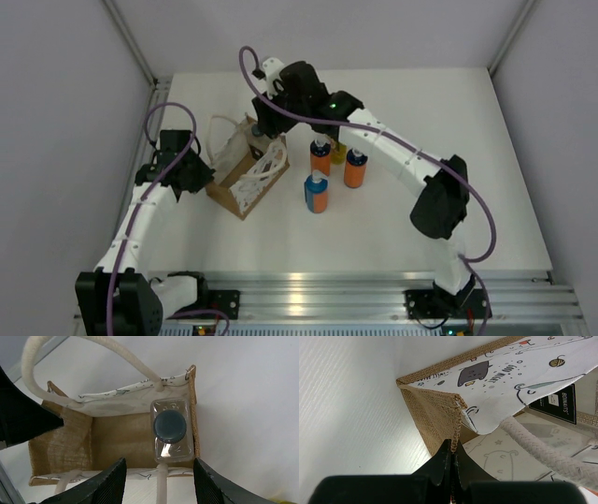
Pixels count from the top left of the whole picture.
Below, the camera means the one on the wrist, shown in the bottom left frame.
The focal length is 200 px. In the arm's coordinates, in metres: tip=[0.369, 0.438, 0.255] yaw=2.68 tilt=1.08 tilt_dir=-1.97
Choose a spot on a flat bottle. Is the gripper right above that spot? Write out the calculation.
Flat bottle: pixel (170, 431)
Where the gripper would land: (168, 464)
Gap right in the image ≈ 0.005 m
Gap up in the image ≈ 0.034 m
Image right, in the arm's axes = (cos(yaw), sin(yaw)) = (cos(2.68), sin(2.68)) = (-0.895, 0.445)
Image up, in the arm's axes = (-sin(yaw), cos(yaw)) = (-0.445, -0.895)
Move = gap right * image right + gap up * image up = 0.005 * (-0.895, 0.445) + 0.034 * (-0.445, -0.895) = (-0.020, -0.028) m
Goal = tip + move = (0.369, 0.438) + (-0.020, -0.028) = (0.349, 0.410) m
Distance to move = sqrt((-0.020)^2 + (-0.028)^2) = 0.034 m
Lined up (within 0.02 m)? 0.034 >= 0.02, so no
